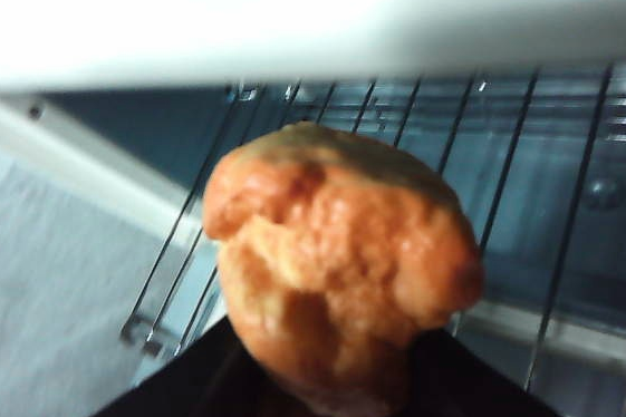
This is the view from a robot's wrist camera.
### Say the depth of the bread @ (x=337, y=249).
About 7.8 centimeters.

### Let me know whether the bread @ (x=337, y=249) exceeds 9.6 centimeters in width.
No.

